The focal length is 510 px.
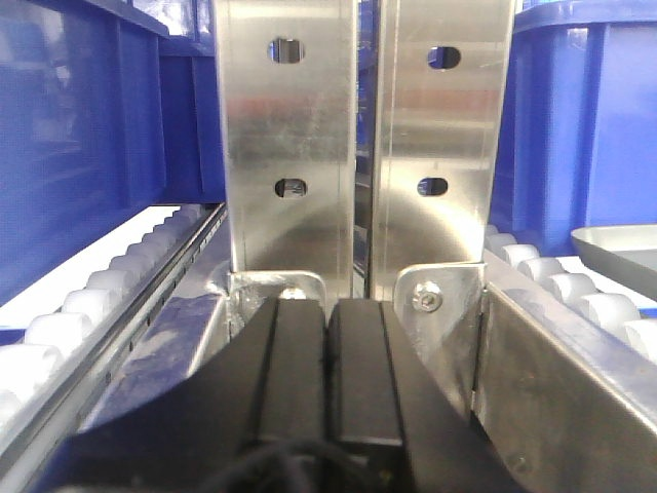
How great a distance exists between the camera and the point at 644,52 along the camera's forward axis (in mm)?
318

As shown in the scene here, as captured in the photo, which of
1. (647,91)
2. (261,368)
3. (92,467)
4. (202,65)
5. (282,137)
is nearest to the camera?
(92,467)

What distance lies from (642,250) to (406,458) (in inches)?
14.50

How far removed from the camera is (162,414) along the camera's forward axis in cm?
6.5

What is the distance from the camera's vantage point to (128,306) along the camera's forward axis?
1.134 feet

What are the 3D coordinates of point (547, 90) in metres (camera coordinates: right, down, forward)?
(0.151, -0.087, 0.333)

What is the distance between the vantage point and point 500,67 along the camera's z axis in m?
0.196

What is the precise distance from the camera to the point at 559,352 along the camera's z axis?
15.4 cm

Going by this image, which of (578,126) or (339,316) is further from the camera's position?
(578,126)

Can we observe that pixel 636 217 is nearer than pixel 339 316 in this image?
No

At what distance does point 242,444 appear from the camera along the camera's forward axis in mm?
61

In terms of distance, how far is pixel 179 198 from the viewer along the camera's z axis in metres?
0.528

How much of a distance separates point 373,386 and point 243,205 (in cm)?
8.3

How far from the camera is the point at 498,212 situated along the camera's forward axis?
42.4 centimetres

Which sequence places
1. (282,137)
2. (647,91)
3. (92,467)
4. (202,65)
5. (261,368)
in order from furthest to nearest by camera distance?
(202,65)
(647,91)
(282,137)
(261,368)
(92,467)

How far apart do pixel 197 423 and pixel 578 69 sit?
13.25 inches

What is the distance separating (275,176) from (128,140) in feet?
0.919

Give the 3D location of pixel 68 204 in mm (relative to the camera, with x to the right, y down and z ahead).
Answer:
(-155, -12, 319)

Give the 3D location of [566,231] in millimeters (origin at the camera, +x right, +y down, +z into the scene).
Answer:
(169, 5, 347)

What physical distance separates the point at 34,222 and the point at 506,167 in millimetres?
331

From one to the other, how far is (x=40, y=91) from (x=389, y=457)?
0.955ft

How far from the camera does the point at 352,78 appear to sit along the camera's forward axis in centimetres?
19.0

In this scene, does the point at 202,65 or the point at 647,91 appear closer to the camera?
the point at 647,91
